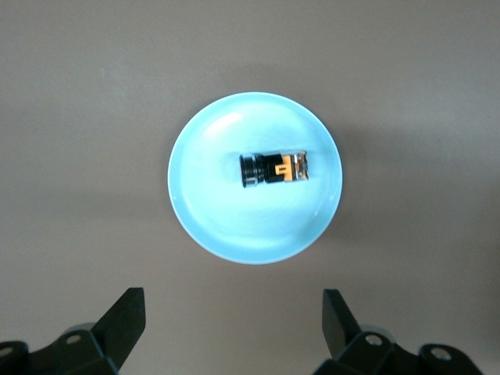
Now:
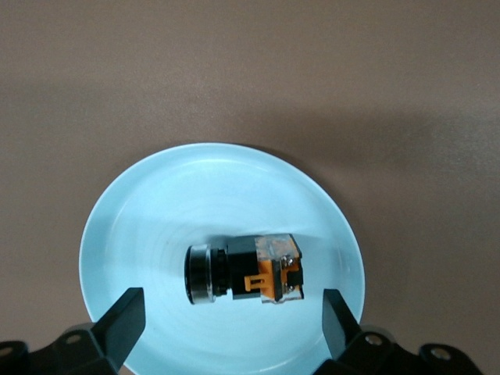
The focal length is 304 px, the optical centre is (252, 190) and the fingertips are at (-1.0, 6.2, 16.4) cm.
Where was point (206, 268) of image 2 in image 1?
[253, 165]
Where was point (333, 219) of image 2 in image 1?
[321, 137]
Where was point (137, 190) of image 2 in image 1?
[203, 126]
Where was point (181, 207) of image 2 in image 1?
[230, 136]
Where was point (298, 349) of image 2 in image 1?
[304, 222]
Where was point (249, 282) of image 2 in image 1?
[278, 169]
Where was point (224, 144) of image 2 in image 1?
[256, 92]
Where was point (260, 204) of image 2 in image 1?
[278, 131]
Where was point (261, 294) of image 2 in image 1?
[284, 177]
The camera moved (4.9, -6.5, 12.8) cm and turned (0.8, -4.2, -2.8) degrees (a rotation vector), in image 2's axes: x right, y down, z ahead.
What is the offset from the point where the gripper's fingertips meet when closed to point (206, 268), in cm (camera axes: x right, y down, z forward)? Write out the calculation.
Match in image 1: (253, 165)
Lens distortion: small
Corrected for the turn = (253, 165) rotated by (-0.8, 4.2, 2.8) degrees = (276, 170)
Disparity in y = 170 - 268 = -98 px
Pixels from centre = 170 - 190 = -20 px
Depth = (focal length * move down - pixels from centre * move ahead) / disparity = (304 * (-6.5) - (-20) * 12.8) / (-98) = (-1976 - (-256)) / (-98) = -1720 / (-98) = 17.6 cm
Right of the camera = (x - centre x) * depth / focal length = (206 - 252) * 17.6 / 304 = -2.7 cm
Down from the camera = (y - centre y) * depth / focal length = (268 - 190) * 17.6 / 304 = 4.5 cm
Offset = (right, down, depth) - fingertips = (-2.7, 4.5, 17.6) - (-1.0, 6.2, 16.4) = (-1.7, -1.7, 1.2) cm
Between the fingers? maybe
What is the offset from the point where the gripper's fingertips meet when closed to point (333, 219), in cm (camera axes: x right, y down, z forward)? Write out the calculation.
Match in image 1: (321, 137)
Lens distortion: small
Corrected for the turn = (321, 137) rotated by (-0.8, 4.2, 2.8) degrees = (347, 144)
Disparity in y = 144 - 219 = -75 px
Pixels from centre = 144 - 190 = -46 px
Depth = (focal length * move down - pixels from centre * move ahead) / disparity = (304 * (-6.5) - (-46) * 12.8) / (-75) = (-1976 - (-588.8)) / (-75) = -1387.2 / (-75) = 18.5 cm
Right of the camera = (x - centre x) * depth / focal length = (333 - 252) * 18.5 / 304 = 4.9 cm
Down from the camera = (y - centre y) * depth / focal length = (219 - 190) * 18.5 / 304 = 1.8 cm
Offset = (right, down, depth) - fingertips = (4.9, 1.8, 18.5) - (-1.0, 6.2, 16.4) = (5.9, -4.4, 2.1) cm
Between the fingers? no
